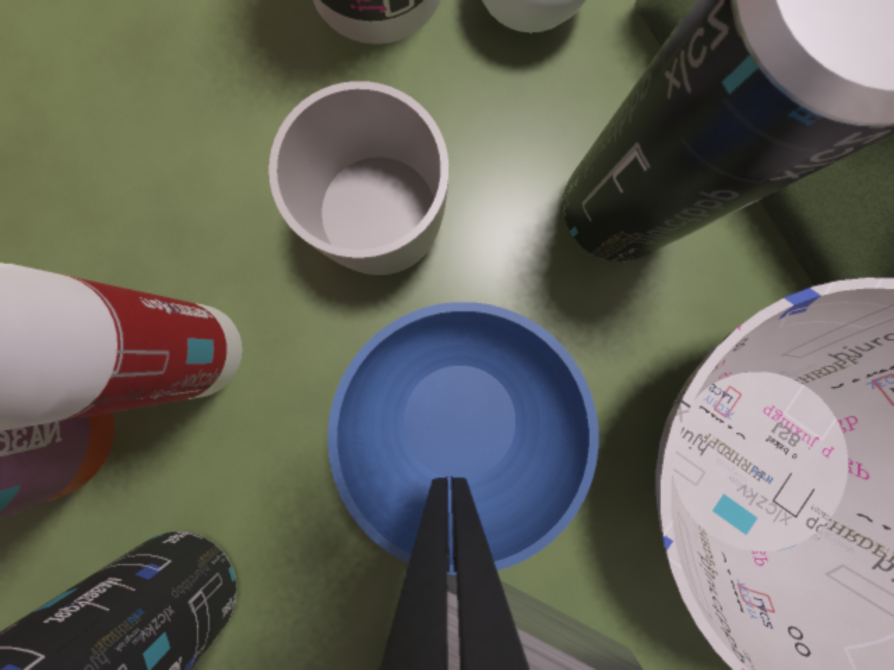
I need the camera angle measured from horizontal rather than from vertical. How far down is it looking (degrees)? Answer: 87 deg.
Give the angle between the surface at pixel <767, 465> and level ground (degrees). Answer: 0 deg.
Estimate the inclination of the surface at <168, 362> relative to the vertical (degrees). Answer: 0 deg.
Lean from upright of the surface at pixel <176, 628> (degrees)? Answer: 0 deg.
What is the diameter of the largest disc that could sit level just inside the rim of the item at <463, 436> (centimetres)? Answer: 9.4 cm.
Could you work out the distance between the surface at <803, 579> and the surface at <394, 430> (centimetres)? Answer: 18.5 cm.
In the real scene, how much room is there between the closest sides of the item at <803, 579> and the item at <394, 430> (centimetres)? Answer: 2.0 cm.
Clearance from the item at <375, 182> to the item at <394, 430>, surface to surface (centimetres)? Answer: 2.2 cm.
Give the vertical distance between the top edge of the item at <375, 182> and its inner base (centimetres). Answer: 5.0 cm.
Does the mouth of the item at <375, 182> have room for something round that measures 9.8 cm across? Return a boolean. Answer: False
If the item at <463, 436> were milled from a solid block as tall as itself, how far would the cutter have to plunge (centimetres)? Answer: 3.8 cm.
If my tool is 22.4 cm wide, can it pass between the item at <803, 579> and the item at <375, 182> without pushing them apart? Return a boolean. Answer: False
